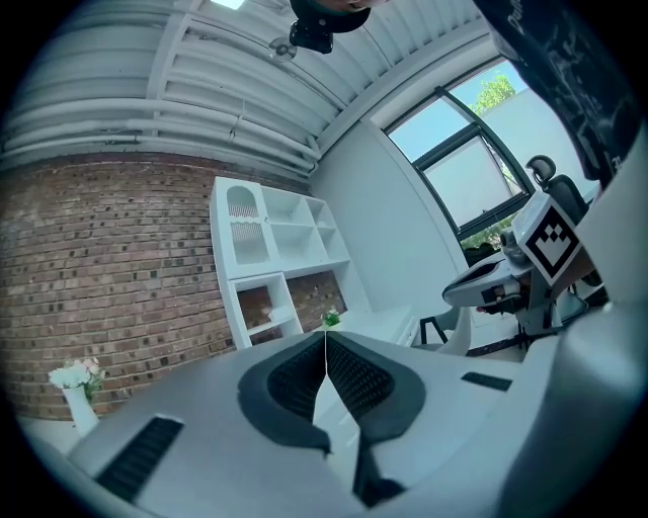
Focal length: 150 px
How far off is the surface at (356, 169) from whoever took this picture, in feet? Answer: 4.9 feet.
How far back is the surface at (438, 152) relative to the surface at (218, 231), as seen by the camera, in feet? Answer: 1.5 feet.
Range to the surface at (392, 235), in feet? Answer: 4.2 feet.
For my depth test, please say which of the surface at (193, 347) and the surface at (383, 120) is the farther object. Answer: The surface at (383, 120).
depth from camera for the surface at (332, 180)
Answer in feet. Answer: 5.5 feet.
